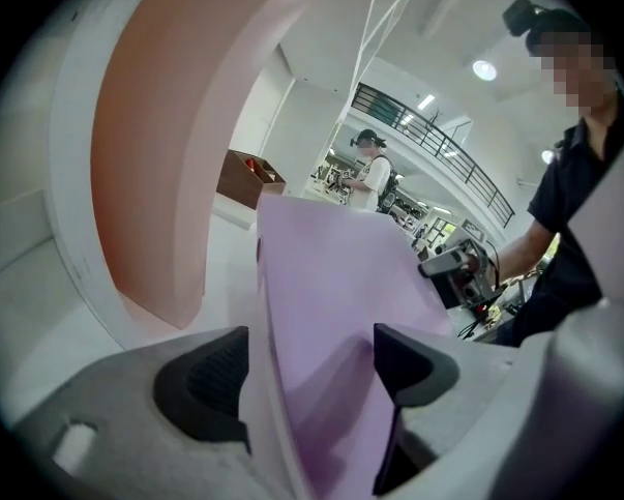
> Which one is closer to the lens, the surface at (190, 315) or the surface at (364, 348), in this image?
The surface at (364, 348)
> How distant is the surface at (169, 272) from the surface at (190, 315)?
Approximately 0.2 feet
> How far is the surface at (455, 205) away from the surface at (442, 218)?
Approximately 2.0 feet
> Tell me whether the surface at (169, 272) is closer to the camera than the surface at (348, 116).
Yes
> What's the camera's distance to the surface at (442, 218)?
Approximately 13.3 feet
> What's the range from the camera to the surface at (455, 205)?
Approximately 11.8 feet
